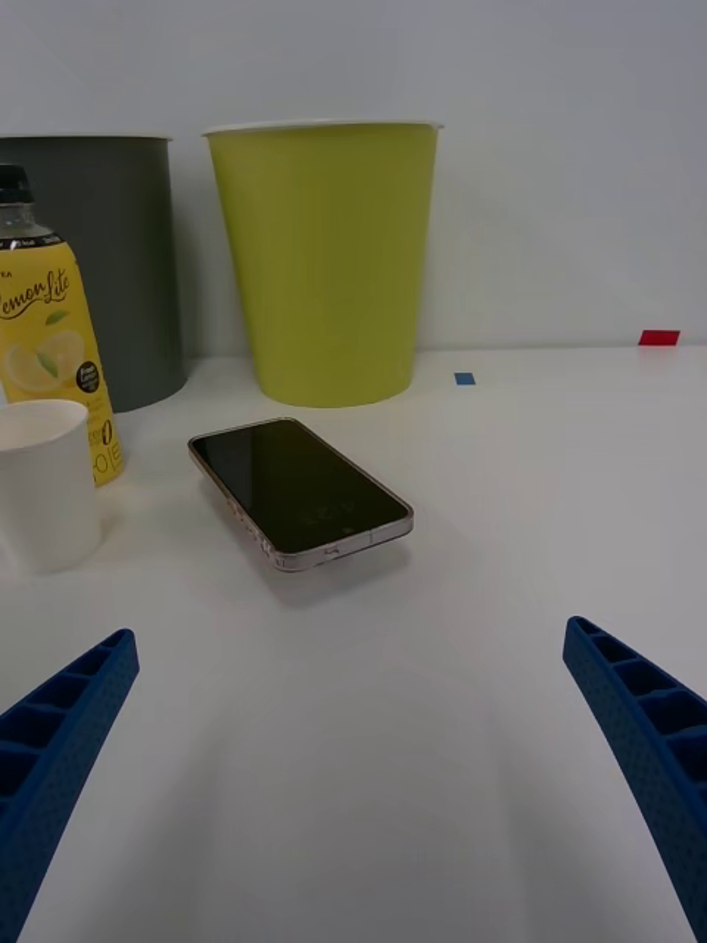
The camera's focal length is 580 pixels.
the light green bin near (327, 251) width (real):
166 mm
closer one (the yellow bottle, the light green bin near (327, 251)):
the yellow bottle
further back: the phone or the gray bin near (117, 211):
the gray bin
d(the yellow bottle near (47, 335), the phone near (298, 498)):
193 mm
